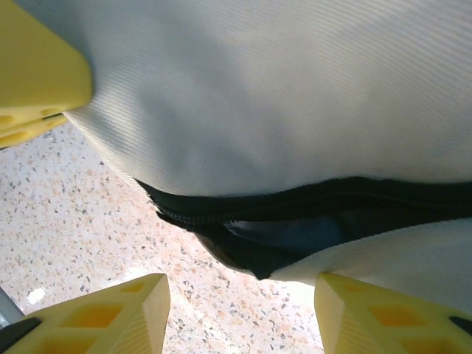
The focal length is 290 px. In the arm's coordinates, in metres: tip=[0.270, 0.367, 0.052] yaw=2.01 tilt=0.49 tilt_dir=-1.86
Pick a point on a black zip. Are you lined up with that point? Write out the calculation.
Black zip: pixel (243, 210)
Going straight down, the gripper lands at: (248, 278)
Error right in the picture ≈ -0.004 m
Error up in the picture ≈ 0.023 m
Picture right, in the arm's axes = (cos(yaw), sin(yaw)) = (cos(2.01), sin(2.01)) = (-0.425, 0.905)
Picture up, in the arm's axes = (-sin(yaw), cos(yaw)) = (-0.905, -0.425)
Move = error right × picture right + error up × picture up = -0.004 × (-0.425, 0.905) + 0.023 × (-0.905, -0.425) = (-0.019, -0.013) m
Goal = tip + move = (0.270, 0.367) + (-0.019, -0.013) = (0.251, 0.354) m
Length of the move = √((-0.019)² + (-0.013)²) = 0.023 m
Lined up (within 0.02 m)? 0.023 ≥ 0.02, so no
